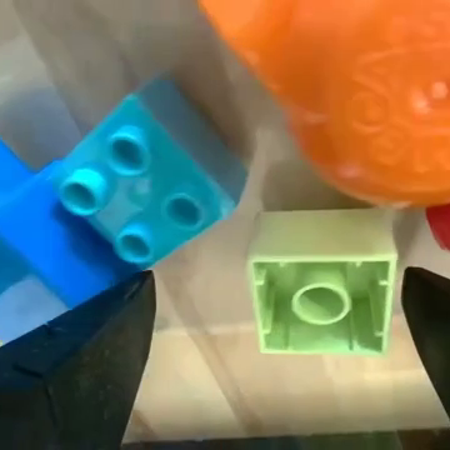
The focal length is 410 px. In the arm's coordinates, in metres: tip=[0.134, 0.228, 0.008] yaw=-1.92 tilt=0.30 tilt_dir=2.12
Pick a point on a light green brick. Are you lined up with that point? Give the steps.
Light green brick: pixel (324, 298)
Spot straight below the gripper: (290, 292)
Offset right in the picture ≈ 0.009 m
Offset up in the picture ≈ 0.004 m
Picture right, in the arm's axes = (cos(yaw), sin(yaw)) = (cos(-1.92), sin(-1.92)) = (-0.342, -0.940)
Picture up, in the arm's axes = (-sin(yaw), cos(yaw)) = (0.940, -0.342)
Move = offset right * picture right + offset up * picture up = 0.009 * (-0.342, -0.940) + 0.004 * (0.940, -0.342) = (0.001, -0.010) m
Goal = tip + move = (0.134, 0.228) + (0.001, -0.010) = (0.135, 0.218) m
Distance to move = sqrt(0.001^2 + (-0.010)^2) = 0.010 m
Lined up (within 0.02 m)? 0.010 < 0.02, so yes
